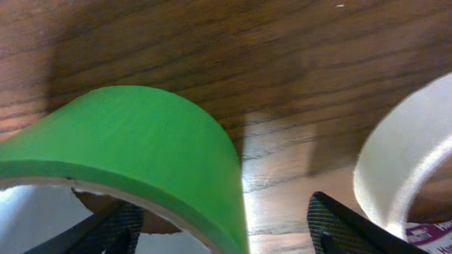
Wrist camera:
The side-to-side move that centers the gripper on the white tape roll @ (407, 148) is 0.065 meters to the right.
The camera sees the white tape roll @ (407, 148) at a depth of 0.080 meters.
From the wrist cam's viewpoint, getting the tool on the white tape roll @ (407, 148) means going up.
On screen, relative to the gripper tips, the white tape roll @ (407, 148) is higher.
